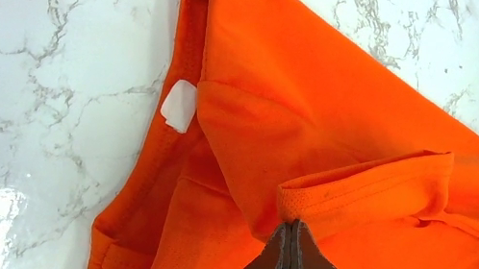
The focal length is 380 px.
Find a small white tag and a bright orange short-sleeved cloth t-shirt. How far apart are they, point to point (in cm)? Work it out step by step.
Small white tag: at (179, 103), depth ≈ 20.9 cm
Bright orange short-sleeved cloth t-shirt: at (307, 132), depth ≈ 23.7 cm
Difference across the image ≈ 7.3 cm
Depth difference = 23.7 - 20.9 = 2.8 cm
Distance = √(difference across the image² + depth difference²) = √(7.3² + 2.8²) = 7.8 cm
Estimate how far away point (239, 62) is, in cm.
21.3
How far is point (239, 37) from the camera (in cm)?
21.6
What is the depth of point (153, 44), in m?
0.21
